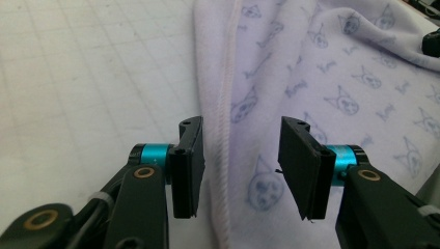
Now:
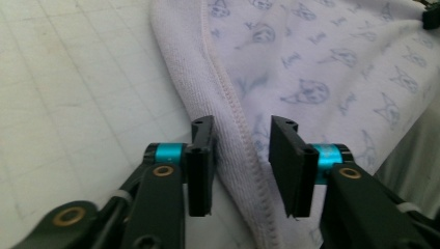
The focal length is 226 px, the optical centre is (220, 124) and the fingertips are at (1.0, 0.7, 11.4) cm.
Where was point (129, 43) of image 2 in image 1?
[181, 69]
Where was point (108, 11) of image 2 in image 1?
[161, 39]
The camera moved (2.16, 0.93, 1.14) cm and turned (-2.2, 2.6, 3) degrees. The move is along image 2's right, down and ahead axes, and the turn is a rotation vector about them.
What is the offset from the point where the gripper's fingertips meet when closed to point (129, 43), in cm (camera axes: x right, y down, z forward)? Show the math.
In image 1: (181, 69)
Lens distortion: small
Without the rotation = (181, 69) rotated by (2.2, -2.6, -3) degrees = (167, 62)
Shift in x = 167 - 129 = 38 px
Pixels from centre = 167 - 220 = -53 px
Depth = (focal length × move right - pixels from centre × move ahead) / shift = (226 × 2.16 - (-53) × 1.14) / 38 = (488.16 - (-60.42)) / 38 = 548.58 / 38 = 14.4 cm
Right of the camera = (x - centre x) × depth / focal length = (129 - 220) × 14.4 / 226 = -5.8 cm
Down from the camera = (y - centre y) × depth / focal length = (43 - 124) × 14.4 / 226 = -5.2 cm
Offset = (right, down, depth) - fingertips = (-5.8, -5.2, 14.4) - (1.0, 0.7, 11.4) = (-6.8, -5.9, 3.0) cm
Is that point where the fingertips would close? no
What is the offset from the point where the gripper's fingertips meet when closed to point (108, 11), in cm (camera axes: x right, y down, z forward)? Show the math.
In image 1: (161, 39)
Lens distortion: small
Without the rotation = (161, 39) rotated by (2.2, -2.6, -3) degrees = (144, 31)
Shift in x = 144 - 108 = 36 px
Pixels from centre = 144 - 220 = -76 px
Depth = (focal length × move right - pixels from centre × move ahead) / shift = (226 × 2.16 - (-76) × 1.14) / 36 = (488.16 - (-86.64)) / 36 = 574.8 / 36 = 16.0 cm
Right of the camera = (x - centre x) × depth / focal length = (108 - 220) × 16.0 / 226 = -7.9 cm
Down from the camera = (y - centre y) × depth / focal length = (11 - 124) × 16.0 / 226 = -8.0 cm
Offset = (right, down, depth) - fingertips = (-7.9, -8.0, 16.0) - (1.0, 0.7, 11.4) = (-8.9, -8.7, 4.6) cm
Is that point where the fingertips would close? no
